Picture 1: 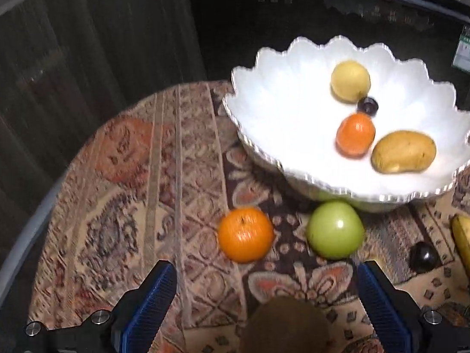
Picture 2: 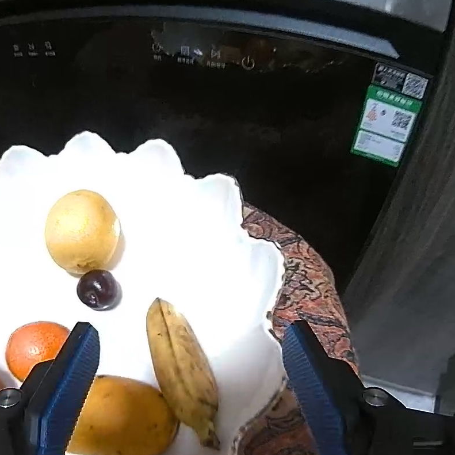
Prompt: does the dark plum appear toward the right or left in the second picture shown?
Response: left

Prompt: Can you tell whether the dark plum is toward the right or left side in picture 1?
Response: right

